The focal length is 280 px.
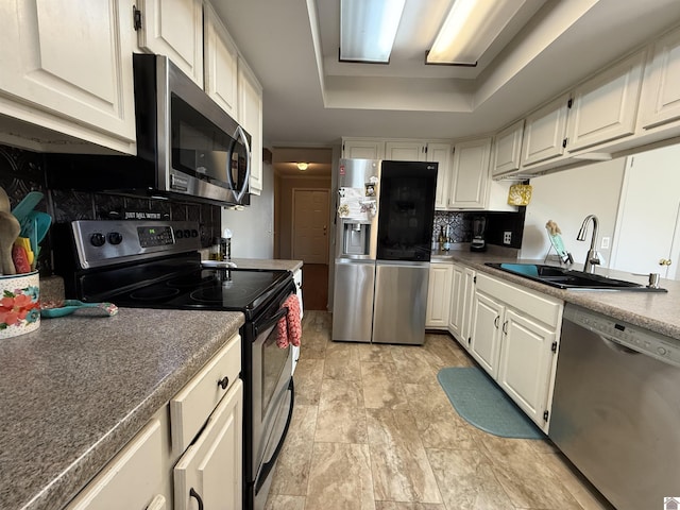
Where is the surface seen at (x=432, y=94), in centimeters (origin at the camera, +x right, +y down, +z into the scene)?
(75, -130, 229)

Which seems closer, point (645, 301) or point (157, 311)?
point (157, 311)

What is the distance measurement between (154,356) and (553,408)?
1.86 metres

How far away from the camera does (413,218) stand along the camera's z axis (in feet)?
8.74

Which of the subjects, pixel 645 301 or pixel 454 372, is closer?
pixel 645 301

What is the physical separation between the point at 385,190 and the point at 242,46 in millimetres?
1543

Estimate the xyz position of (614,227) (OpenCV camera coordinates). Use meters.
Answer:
(2.16, -0.21, 2.22)

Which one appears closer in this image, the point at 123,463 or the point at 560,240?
the point at 123,463

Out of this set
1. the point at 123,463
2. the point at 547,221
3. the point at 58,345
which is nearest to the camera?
the point at 123,463

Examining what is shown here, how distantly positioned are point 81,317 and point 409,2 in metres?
2.04

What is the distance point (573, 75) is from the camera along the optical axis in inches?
66.9

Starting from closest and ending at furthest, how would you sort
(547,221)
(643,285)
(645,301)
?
(645,301), (643,285), (547,221)

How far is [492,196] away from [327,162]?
2161 millimetres

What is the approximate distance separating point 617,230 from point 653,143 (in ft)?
3.19

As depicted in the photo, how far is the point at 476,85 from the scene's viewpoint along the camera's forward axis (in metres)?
2.22

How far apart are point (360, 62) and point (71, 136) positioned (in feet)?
5.98

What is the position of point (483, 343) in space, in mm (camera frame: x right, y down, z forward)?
(1116, 687, 2193)

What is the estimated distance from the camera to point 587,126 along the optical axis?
5.58 ft

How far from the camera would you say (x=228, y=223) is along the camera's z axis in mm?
2289

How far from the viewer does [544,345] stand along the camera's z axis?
1.55 metres

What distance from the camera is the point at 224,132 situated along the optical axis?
123 centimetres

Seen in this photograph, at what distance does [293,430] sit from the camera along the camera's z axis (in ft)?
5.17

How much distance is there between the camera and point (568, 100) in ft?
6.02
